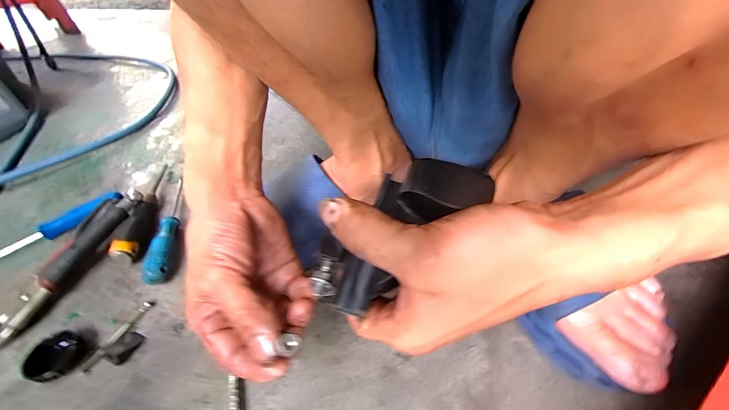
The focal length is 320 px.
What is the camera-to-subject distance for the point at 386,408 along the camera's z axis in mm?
261

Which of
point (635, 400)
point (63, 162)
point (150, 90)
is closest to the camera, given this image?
point (635, 400)

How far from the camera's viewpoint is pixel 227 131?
0.901 feet

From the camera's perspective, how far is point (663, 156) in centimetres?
16.2

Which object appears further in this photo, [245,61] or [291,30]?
[245,61]

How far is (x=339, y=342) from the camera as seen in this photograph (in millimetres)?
304

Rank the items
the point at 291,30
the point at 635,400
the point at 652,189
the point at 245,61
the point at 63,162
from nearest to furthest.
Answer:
the point at 652,189 < the point at 291,30 < the point at 245,61 < the point at 635,400 < the point at 63,162

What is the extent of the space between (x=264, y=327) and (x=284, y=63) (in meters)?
0.178

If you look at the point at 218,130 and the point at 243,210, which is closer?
the point at 243,210

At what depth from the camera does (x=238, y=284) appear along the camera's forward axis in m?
0.207

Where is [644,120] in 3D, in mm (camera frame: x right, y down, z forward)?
(131, -39, 149)

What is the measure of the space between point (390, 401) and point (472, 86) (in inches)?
10.04

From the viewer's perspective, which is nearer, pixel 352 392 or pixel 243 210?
pixel 243 210

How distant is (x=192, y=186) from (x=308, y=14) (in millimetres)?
156

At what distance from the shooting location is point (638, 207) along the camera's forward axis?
0.137 m

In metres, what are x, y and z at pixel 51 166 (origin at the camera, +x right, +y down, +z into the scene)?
(-0.544, -0.066, 0.555)

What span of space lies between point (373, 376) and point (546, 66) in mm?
263

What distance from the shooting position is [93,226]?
1.324 ft

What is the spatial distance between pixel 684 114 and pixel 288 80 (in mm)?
224

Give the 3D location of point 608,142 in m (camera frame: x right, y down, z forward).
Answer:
(0.133, -0.034, 0.174)

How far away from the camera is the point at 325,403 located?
0.267 metres

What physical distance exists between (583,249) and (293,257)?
20.3cm

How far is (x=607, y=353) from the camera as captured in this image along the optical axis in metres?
0.241
